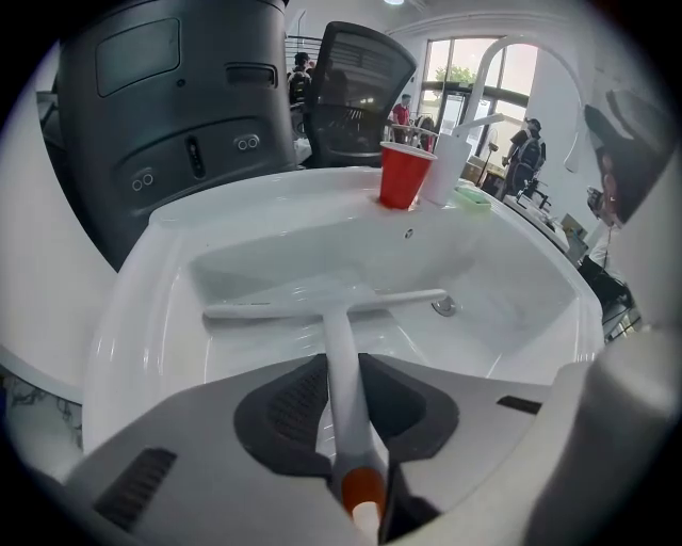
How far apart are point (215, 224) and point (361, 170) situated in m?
0.21

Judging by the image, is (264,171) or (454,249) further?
(264,171)

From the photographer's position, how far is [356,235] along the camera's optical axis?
184 mm

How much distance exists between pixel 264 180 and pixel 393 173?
162 millimetres

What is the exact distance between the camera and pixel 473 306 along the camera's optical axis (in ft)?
0.97

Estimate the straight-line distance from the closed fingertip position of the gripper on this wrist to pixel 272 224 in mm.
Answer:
136

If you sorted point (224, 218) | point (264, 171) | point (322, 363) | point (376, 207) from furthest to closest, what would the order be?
point (264, 171)
point (376, 207)
point (224, 218)
point (322, 363)

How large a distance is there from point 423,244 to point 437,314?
14.5 centimetres

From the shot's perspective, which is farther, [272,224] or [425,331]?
[425,331]

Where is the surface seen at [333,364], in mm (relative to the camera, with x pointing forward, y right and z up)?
(99, -5, -60)

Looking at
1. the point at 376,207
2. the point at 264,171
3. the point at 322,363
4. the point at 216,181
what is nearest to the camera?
the point at 322,363

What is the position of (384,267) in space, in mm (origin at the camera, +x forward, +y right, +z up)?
(230, 64, 11)

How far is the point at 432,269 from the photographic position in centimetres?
29.3

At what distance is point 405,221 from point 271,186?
18.4 cm

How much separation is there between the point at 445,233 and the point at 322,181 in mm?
230

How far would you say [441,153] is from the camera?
0.19m

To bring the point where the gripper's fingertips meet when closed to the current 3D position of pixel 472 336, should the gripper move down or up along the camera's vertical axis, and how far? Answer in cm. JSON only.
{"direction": "down", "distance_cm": 7.2}

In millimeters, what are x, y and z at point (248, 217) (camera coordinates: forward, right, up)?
(155, -99, 62)

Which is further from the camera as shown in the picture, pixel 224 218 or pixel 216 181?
pixel 216 181

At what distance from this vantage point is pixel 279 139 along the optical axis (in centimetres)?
32.4

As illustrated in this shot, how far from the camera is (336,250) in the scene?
0.18 metres

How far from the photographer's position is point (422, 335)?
0.26 meters

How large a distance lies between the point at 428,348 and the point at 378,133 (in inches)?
38.28

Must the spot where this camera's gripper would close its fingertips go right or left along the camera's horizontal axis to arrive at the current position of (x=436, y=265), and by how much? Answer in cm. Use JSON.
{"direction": "right", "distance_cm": 18.3}

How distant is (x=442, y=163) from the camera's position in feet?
0.64

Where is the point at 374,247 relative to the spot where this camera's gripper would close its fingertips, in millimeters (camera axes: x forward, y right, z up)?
(96, 36, 88)

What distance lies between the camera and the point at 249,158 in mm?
294
